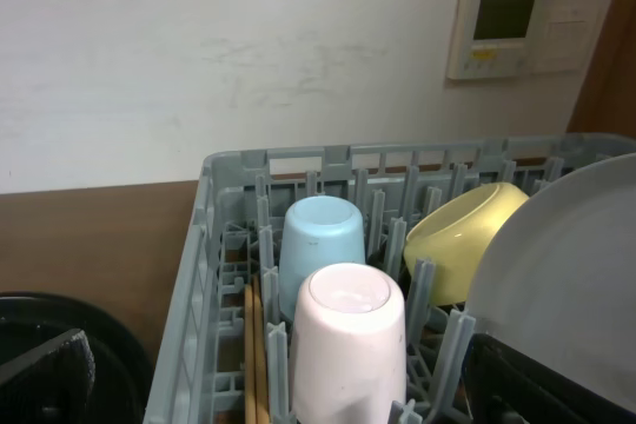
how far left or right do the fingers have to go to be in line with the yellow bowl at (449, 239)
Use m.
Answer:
It's 0.124 meters right.
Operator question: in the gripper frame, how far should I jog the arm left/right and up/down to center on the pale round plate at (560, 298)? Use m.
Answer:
The gripper should go 0.170 meters right and 0.069 meters down.
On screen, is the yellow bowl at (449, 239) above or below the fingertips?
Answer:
In the photo, the yellow bowl at (449, 239) is above the fingertips.
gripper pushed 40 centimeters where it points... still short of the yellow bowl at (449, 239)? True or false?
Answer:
false
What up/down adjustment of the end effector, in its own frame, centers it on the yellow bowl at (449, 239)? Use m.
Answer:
The up/down move of the end effector in its own frame that lines it up with the yellow bowl at (449, 239) is 0.059 meters down.
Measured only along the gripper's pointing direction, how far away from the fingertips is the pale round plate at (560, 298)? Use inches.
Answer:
The pale round plate at (560, 298): 4.4 inches.
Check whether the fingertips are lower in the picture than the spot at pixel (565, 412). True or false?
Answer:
False.
